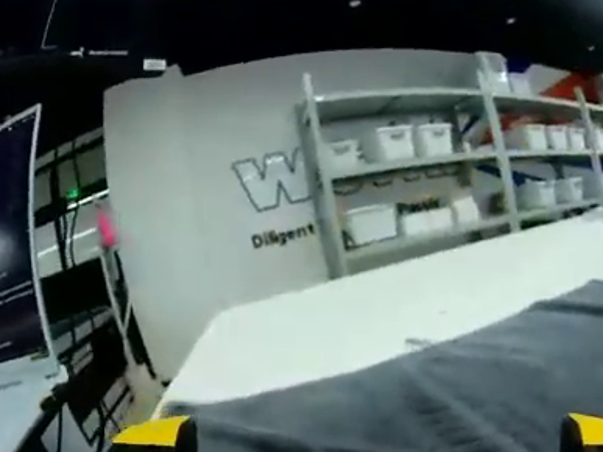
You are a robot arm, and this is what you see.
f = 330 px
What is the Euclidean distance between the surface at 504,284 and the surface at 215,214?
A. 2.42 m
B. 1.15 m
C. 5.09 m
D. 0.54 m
A. 2.42 m
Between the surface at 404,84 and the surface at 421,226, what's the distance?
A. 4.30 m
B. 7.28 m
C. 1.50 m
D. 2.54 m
C. 1.50 m
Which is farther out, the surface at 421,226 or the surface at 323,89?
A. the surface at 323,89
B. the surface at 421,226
A. the surface at 323,89
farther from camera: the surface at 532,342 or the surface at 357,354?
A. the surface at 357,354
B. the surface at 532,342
A. the surface at 357,354
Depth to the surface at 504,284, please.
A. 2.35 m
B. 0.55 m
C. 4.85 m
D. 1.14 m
B. 0.55 m
